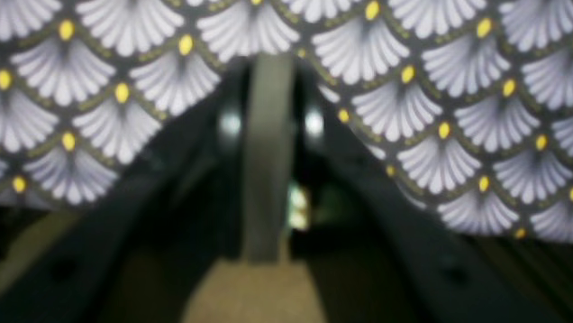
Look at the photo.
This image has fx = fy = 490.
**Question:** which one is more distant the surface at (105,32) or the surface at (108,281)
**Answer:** The surface at (105,32).

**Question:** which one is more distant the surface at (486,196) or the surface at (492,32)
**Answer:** The surface at (486,196).

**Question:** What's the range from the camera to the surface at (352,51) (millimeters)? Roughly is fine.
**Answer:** Roughly 169 millimetres.

